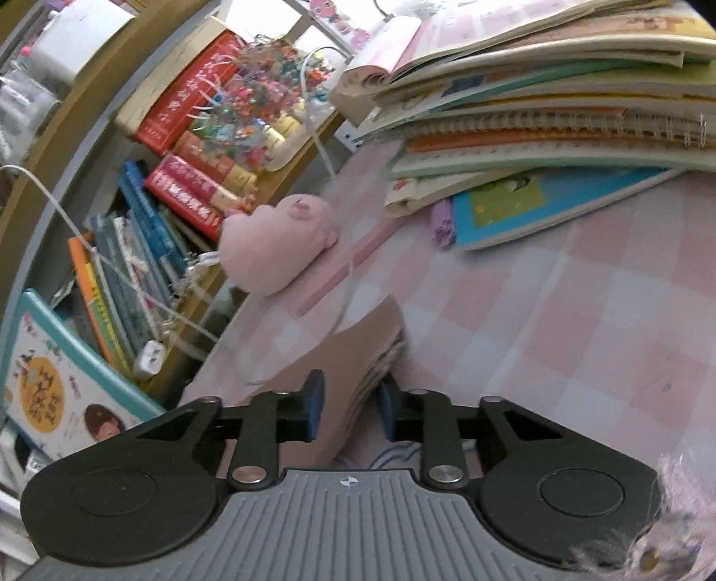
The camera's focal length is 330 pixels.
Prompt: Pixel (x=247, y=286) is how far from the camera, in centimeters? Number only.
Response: 29.9

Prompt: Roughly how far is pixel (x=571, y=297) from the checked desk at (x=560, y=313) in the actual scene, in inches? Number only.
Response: 0.3

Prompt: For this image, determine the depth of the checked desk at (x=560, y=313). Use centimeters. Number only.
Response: 11.7

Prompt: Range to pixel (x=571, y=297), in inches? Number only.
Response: 4.6

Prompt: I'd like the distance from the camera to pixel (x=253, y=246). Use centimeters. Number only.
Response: 27.1

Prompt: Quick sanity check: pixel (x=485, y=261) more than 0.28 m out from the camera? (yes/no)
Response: No.

